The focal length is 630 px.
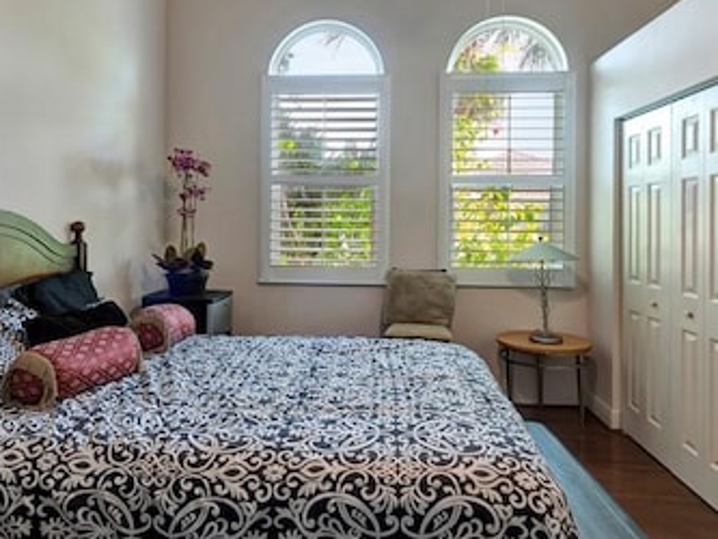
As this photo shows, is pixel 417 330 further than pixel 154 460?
Yes

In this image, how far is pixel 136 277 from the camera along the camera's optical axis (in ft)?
13.0

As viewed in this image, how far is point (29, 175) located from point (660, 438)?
11.4 feet

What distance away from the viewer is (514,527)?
158 cm

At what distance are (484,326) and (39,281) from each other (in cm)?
288

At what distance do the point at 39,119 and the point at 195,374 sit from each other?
1384 millimetres

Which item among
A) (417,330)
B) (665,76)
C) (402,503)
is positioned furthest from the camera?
(417,330)

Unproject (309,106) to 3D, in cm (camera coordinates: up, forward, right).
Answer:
(117, 436, -36)

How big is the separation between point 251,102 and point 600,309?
108 inches

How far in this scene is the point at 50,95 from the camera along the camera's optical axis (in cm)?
279

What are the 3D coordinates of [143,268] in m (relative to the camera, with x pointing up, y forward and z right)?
(0.02, 4.06, -1.42)

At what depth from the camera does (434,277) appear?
4.22m

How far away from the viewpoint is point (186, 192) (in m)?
4.17

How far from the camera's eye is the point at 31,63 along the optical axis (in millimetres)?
2605

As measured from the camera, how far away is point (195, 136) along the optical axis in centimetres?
439

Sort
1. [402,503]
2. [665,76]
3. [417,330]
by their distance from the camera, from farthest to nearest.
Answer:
1. [417,330]
2. [665,76]
3. [402,503]

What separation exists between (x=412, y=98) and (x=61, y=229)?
2471 millimetres

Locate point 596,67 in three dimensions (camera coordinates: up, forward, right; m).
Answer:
(1.36, 4.17, 1.58)

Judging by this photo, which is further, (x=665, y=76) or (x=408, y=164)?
(x=408, y=164)

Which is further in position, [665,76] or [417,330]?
[417,330]

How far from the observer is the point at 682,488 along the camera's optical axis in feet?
11.0

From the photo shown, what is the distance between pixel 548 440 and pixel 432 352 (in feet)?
1.93

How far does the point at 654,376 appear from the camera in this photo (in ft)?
12.0
